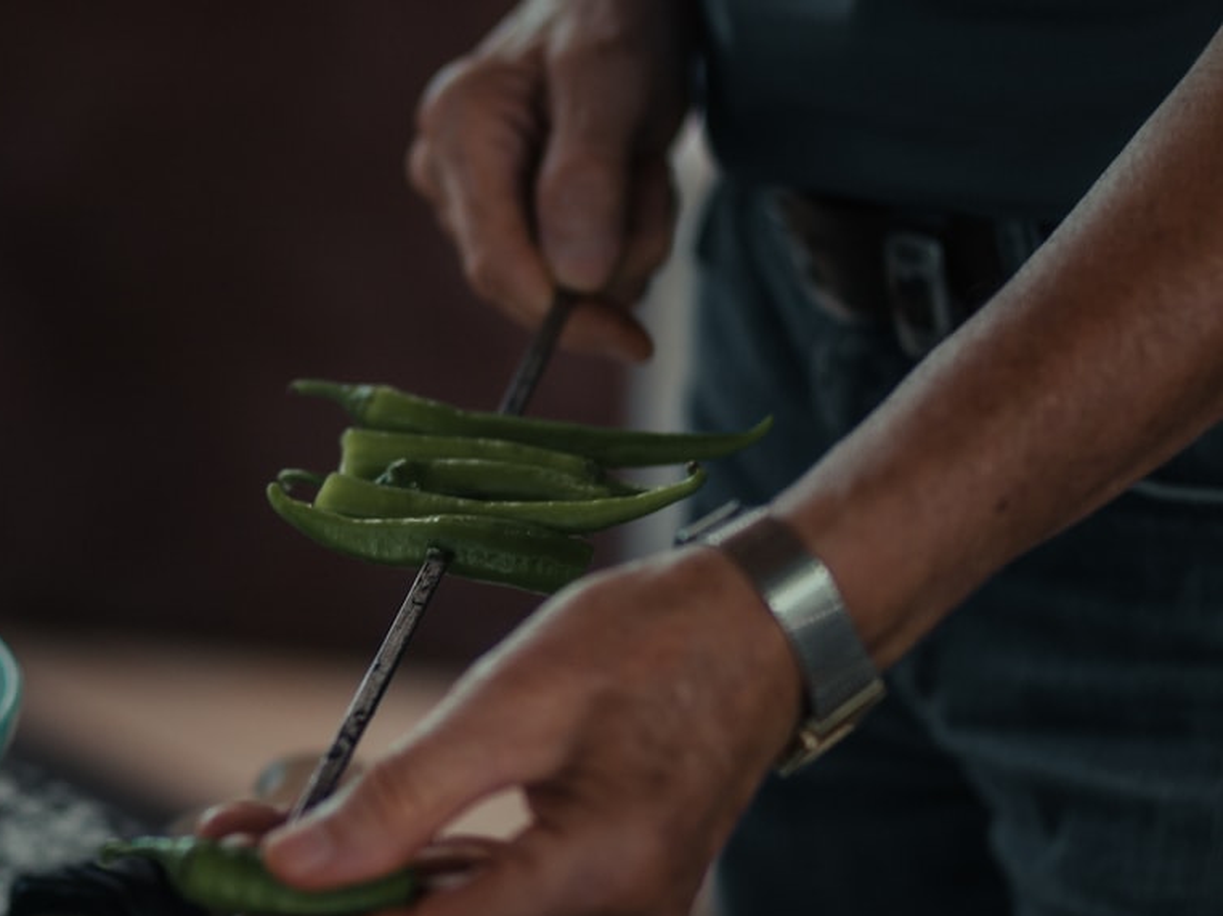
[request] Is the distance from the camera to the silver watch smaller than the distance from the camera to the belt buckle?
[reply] yes
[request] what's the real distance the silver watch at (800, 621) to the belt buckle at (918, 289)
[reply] 11.5 in
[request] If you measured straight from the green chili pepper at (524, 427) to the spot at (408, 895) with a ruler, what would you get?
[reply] 10.1 in
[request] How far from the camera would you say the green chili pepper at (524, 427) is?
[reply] 36.9 in
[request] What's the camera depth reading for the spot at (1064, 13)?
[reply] 36.7 in
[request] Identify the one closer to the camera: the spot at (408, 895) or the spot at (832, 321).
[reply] the spot at (408, 895)
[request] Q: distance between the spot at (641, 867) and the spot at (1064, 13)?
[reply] 14.7 in
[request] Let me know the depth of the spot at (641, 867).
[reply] 27.9 in
